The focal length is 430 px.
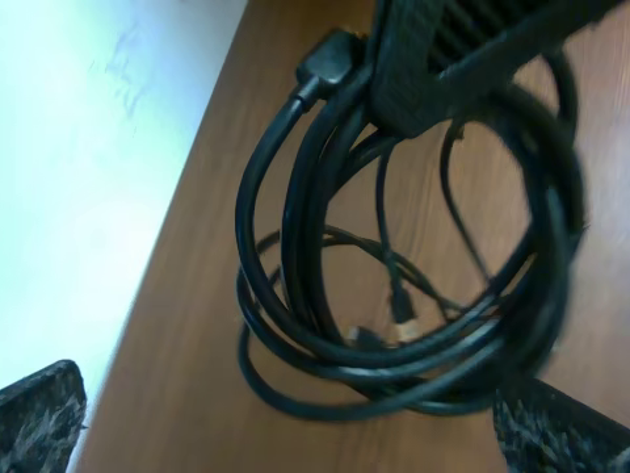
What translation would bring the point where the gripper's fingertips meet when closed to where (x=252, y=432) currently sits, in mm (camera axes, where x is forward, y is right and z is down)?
(398, -68, 195)

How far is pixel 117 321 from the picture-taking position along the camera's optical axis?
0.629 m

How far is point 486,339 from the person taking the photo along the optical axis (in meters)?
0.139

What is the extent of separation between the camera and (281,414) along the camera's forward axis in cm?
48.8

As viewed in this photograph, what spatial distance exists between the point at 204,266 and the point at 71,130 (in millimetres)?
253

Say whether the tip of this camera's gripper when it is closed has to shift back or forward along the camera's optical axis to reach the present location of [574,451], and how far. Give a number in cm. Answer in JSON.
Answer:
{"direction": "back", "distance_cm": 2.2}

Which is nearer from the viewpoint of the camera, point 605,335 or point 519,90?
point 519,90

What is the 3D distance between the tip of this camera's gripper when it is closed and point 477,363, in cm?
7.1

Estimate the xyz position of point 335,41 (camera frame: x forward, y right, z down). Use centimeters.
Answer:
(11.1, 0.5, -5.1)

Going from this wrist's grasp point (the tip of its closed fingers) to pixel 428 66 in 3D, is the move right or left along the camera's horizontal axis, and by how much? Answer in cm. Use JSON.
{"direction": "right", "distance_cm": 3.2}

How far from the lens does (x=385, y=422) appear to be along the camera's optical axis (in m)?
0.441

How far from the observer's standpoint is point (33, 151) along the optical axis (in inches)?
19.83

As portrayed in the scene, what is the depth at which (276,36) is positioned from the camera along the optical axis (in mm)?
767

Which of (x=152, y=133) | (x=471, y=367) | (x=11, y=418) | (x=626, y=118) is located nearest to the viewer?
(x=11, y=418)

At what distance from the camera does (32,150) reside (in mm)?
503

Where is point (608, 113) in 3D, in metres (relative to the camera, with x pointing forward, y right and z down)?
(0.474, 0.319, -0.134)

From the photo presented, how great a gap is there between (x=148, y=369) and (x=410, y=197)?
426mm

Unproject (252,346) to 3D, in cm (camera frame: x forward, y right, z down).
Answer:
(53.7, -7.9, 13.9)

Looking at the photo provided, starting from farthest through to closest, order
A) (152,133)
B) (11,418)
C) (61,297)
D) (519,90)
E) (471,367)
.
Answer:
(152,133) > (61,297) > (471,367) > (519,90) > (11,418)

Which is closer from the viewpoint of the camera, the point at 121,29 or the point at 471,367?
the point at 471,367

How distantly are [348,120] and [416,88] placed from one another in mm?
18

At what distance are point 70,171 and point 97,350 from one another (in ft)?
0.840

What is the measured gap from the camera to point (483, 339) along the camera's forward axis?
0.454ft

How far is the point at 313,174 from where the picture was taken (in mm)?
109

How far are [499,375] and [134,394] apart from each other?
570mm

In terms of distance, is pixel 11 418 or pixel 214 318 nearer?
pixel 11 418

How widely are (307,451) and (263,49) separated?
0.653 metres
